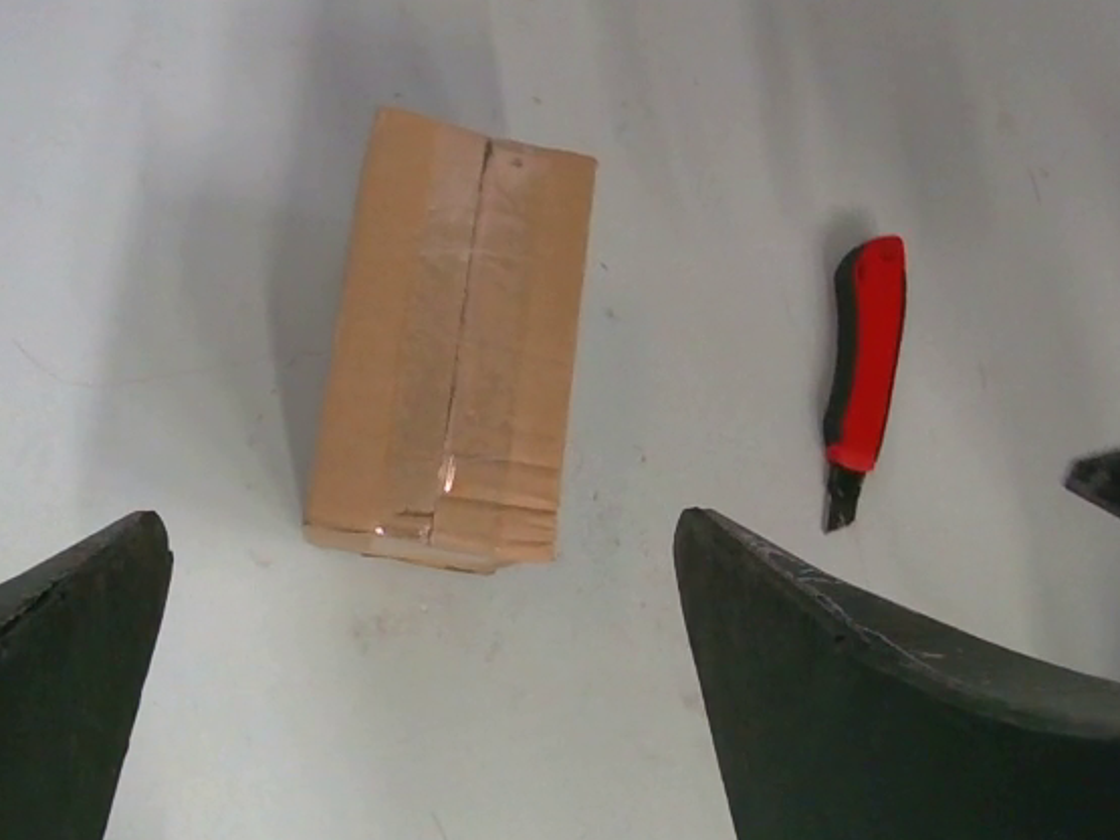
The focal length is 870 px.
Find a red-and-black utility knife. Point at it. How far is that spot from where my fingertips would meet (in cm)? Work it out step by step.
Where the fingertips would meet: pixel (419, 527), depth ~ 14.9 cm
Red-and-black utility knife: pixel (870, 271), depth ~ 50.4 cm
Forward = object depth - fingertip depth = 50.4 - 14.9 = 35.5 cm
Right of the fingertips ~ 25.7 cm
Down from the fingertips ~ -10.7 cm
Distance = sqrt(forward**2 + right**2 + down**2) = sqrt(35.5**2 + 25.7**2 + (-10.7)**2) = 45.1 cm
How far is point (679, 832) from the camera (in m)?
0.445
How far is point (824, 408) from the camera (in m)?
0.506
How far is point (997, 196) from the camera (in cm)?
55.9
